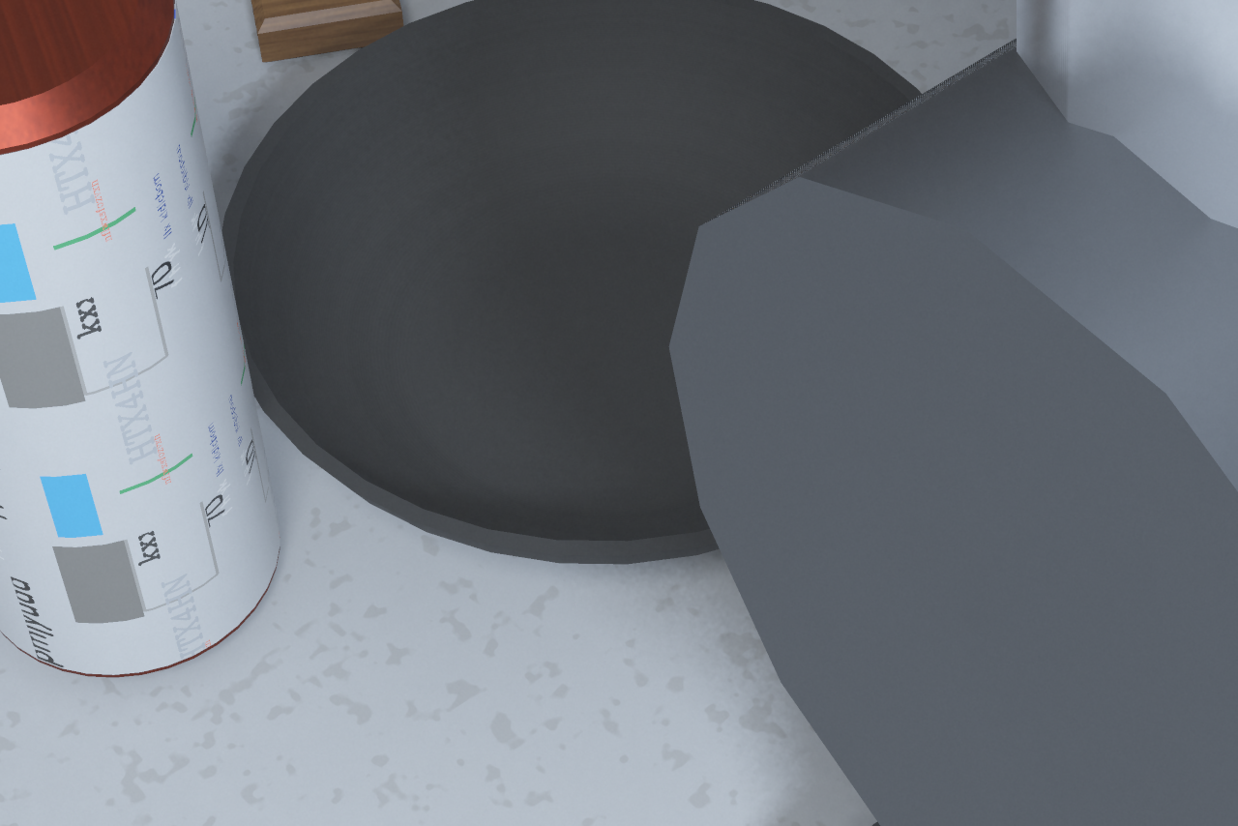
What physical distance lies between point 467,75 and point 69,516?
0.141 meters

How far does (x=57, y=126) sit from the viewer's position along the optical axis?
0.359m

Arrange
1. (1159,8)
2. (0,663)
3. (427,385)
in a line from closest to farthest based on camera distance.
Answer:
(1159,8), (0,663), (427,385)

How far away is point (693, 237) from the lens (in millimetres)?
516

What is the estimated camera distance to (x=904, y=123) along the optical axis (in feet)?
0.716

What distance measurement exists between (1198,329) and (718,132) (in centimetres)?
33.4

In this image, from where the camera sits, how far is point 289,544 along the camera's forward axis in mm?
477

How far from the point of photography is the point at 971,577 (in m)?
0.226

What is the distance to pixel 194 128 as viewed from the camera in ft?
1.277

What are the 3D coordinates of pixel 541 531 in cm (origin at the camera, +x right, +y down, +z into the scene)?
(-1.4, 2.1, 46.3)

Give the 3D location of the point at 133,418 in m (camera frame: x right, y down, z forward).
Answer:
(-0.074, 0.001, 0.406)

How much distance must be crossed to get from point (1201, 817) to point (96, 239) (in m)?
0.210

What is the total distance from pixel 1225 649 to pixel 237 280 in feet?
0.983

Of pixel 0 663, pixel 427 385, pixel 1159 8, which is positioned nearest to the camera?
pixel 1159 8

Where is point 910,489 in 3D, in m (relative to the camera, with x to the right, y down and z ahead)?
(0.025, 0.007, 0.227)

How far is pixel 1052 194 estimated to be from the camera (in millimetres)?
201

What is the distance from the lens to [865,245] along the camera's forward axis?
21.2 cm

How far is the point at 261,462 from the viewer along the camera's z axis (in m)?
0.450

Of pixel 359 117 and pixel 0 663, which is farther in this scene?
pixel 359 117

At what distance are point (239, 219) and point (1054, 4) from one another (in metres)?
0.294

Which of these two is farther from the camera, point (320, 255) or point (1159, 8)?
point (320, 255)

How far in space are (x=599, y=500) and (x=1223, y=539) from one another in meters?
0.288

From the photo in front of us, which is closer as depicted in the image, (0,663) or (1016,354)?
(1016,354)
